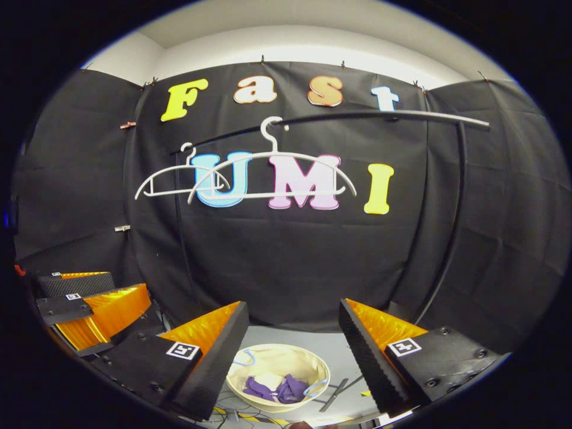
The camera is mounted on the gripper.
Question: In this image, which is closer: the surface at 161,236 or the rail seen at 372,115?
Answer: The rail seen at 372,115.

Question: Let me know the depth of the surface at 173,274.
Answer: Approximately 959 mm.

Question: What's the depth to the cream laundry hamper seen at 289,360?
Answer: Approximately 532 mm.

Question: Check: the surface at 391,157 nearer than 600 mm to camera?
Answer: No.

Question: Range to the surface at 239,142?
Answer: Approximately 858 mm.

Question: Distance from the surface at 391,157 to the rail seen at 372,115?
Answer: Approximately 785 mm.

